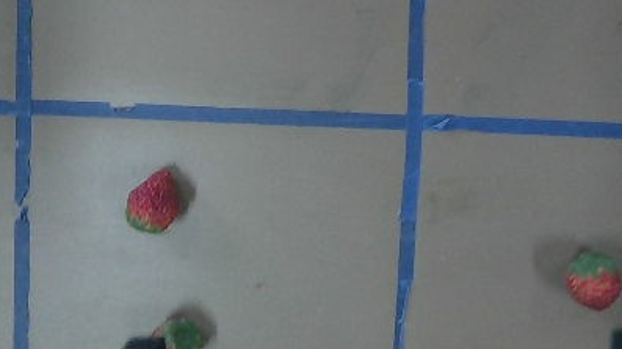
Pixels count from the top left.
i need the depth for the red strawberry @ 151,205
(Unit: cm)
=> 43.4 cm.
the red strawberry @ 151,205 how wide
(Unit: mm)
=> 36 mm.
